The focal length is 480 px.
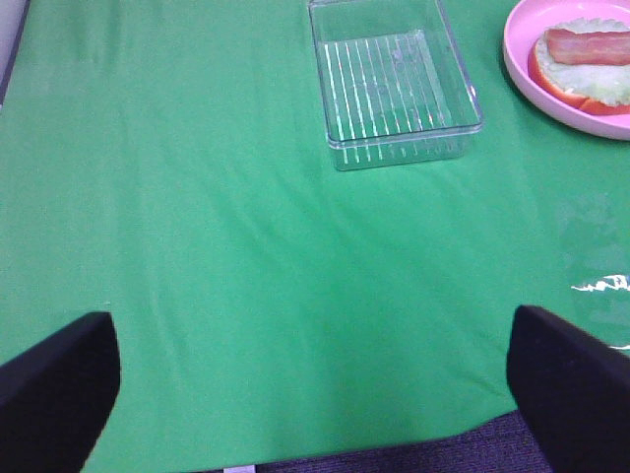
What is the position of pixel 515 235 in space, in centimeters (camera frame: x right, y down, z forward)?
(16.9, 1.7, 41.0)

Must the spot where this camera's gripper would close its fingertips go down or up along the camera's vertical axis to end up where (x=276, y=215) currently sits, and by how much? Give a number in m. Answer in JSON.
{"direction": "up", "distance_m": 0.031}

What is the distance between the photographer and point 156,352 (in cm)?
37.3

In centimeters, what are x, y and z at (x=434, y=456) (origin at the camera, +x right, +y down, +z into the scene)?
(8.2, 16.4, 33.3)

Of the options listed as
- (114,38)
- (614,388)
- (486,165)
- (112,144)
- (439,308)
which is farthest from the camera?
(114,38)

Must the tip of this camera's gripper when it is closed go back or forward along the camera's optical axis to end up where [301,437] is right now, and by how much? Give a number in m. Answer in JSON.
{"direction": "forward", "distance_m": 0.218}

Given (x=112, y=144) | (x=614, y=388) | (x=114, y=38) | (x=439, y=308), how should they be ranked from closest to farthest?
1. (x=614, y=388)
2. (x=439, y=308)
3. (x=112, y=144)
4. (x=114, y=38)

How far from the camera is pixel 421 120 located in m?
0.474

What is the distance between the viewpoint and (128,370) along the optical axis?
36.7 cm

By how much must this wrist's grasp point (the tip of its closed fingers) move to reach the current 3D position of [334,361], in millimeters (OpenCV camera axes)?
(16, 77, 243)

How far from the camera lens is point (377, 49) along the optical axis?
52.4cm

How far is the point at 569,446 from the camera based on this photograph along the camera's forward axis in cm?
9.8

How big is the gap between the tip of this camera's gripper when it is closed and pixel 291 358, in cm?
25.8

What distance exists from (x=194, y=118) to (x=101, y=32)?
0.178m

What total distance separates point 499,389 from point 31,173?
1.461ft

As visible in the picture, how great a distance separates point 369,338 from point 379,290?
0.040 m

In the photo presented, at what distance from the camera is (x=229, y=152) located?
18.35 inches

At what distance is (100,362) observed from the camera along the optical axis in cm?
11.0

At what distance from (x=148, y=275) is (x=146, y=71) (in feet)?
0.787

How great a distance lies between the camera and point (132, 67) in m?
0.527

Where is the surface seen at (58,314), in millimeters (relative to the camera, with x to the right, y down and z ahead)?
(-203, 80, 391)

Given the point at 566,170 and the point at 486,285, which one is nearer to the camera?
the point at 486,285

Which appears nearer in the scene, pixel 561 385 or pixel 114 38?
pixel 561 385

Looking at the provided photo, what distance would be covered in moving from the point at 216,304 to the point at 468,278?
8.01 inches

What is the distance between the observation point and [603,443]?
0.087 metres

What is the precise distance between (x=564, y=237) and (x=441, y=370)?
156 millimetres
